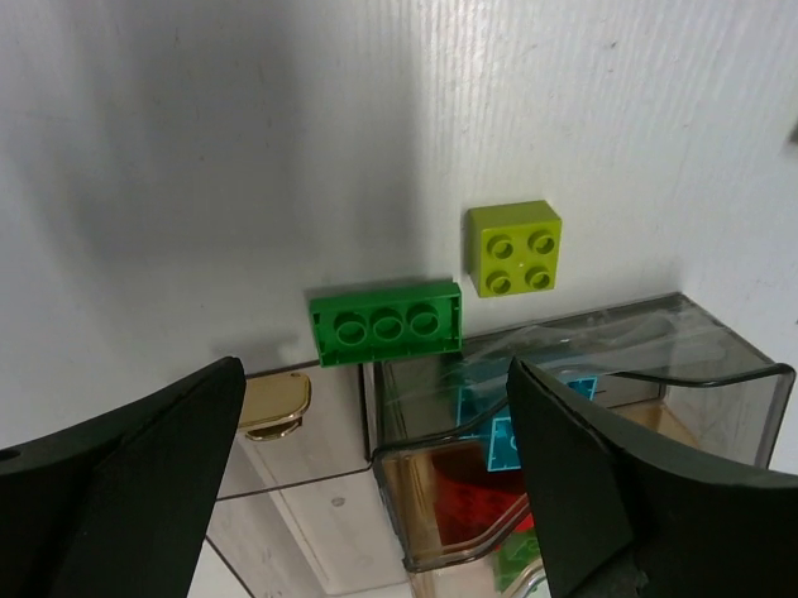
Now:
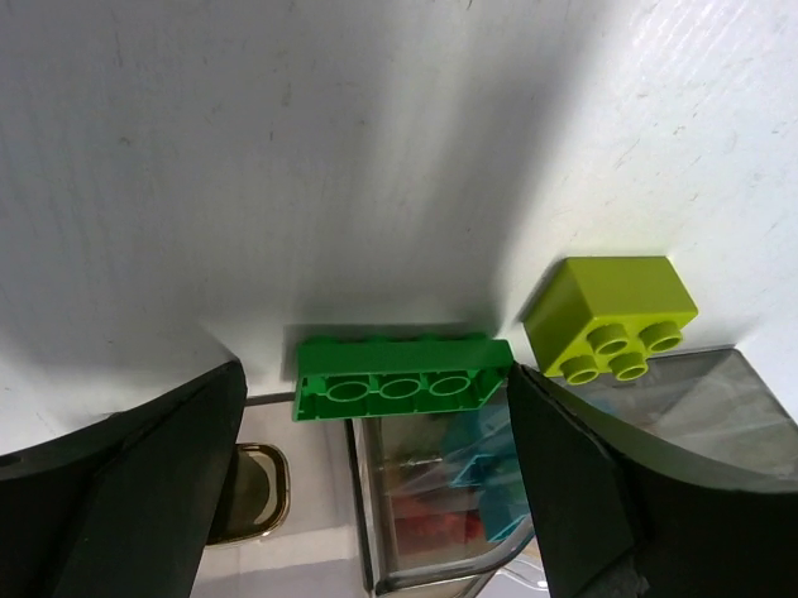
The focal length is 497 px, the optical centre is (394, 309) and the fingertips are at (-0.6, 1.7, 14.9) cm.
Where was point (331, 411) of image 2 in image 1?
[346, 355]
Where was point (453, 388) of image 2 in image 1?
[429, 329]
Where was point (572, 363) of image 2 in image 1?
[491, 277]
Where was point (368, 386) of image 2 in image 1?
[364, 327]
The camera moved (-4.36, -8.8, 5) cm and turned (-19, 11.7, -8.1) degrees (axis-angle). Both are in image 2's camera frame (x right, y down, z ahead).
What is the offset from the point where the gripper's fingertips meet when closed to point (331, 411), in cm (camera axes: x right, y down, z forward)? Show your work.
In image 1: (346, 355)
Lens distortion: small
Without the rotation = (346, 355) rotated by (19, -11.7, 8.1) degrees = (242, 170)
Shift in y = 170 − 411 = -241 px
Pixels from centre = 170 − 309 = -139 px
Depth = (focal length × move down − pixels from centre × move ahead) ÷ shift = (497 × (-8.8) − (-139) × 5) ÷ (-241) = (-4373.6 − (-695)) ÷ (-241) = -3678.6 ÷ (-241) = 15.3 cm
Right of the camera = (x − centre x) × depth ÷ focal length = (331 − 394) × 15.3 ÷ 497 = -1.9 cm
Down from the camera = (y − centre y) × depth ÷ focal length = (411 − 309) × 15.3 ÷ 497 = 3.1 cm
From the fingertips = (right, down, depth) − fingertips = (-1.9, 3.1, 15.3) − (-0.6, 1.7, 14.9) = (-1.3, 1.4, 0.4) cm
If I closed now, would that point be between the fingertips? maybe
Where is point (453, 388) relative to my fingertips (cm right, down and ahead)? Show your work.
In image 1: (429, 329)
Lens distortion: small
Without the rotation = (429, 329) rotated by (19, -11.7, 8.1) degrees = (335, 157)
Shift in y = 157 − 388 = -231 px
Pixels from centre = 157 − 309 = -152 px
Depth = (focal length × move down − pixels from centre × move ahead) ÷ shift = (497 × (-8.8) − (-152) × 5) ÷ (-231) = (-4373.6 − (-760)) ÷ (-231) = -3613.6 ÷ (-231) = 15.6 cm
Right of the camera = (x − centre x) × depth ÷ focal length = (453 − 394) × 15.6 ÷ 497 = 1.9 cm
Down from the camera = (y − centre y) × depth ÷ focal length = (388 − 309) × 15.6 ÷ 497 = 2.5 cm
From the fingertips = (right, down, depth) − fingertips = (1.9, 2.5, 15.6) − (-0.6, 1.7, 14.9) = (2.5, 0.8, 0.7) cm
If I closed now, would that point be between the fingertips? maybe
